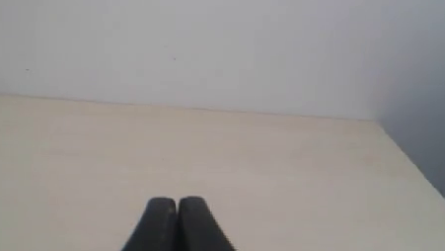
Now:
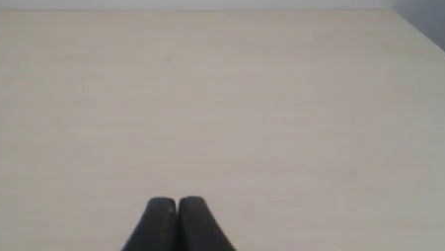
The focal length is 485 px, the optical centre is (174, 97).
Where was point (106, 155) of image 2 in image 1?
out of view
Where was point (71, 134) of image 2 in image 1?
[68, 241]
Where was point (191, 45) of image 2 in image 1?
[187, 148]
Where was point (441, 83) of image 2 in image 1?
[416, 206]
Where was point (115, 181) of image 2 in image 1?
out of view
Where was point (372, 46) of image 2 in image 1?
[355, 161]
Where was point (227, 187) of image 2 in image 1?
out of view
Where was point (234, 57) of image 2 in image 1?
[225, 164]
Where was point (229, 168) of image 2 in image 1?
out of view
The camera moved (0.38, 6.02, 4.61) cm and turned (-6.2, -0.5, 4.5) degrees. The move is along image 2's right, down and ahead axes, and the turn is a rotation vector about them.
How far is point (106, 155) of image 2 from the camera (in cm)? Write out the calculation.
Same point in image 1: out of view, so can't triangulate
Depth ≈ 41.6 cm
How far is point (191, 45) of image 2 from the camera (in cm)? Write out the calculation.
Same point in image 1: (187, 148)
Lens distortion: small
With the camera's turn undone = (187, 148) rotated by (6.2, 0.5, -4.5) degrees = (193, 94)
Parallax in y = 94 - 45 = 49 px
Pixels from centre = 94 - 97 = -3 px
Depth = (focal length * move down - pixels from centre * move ahead) / parallax = (485 * 6.02 - (-3) * 4.61) / 49 = (2919.7 - (-13.83)) / 49 = 2933.53 / 49 = 59.9 cm
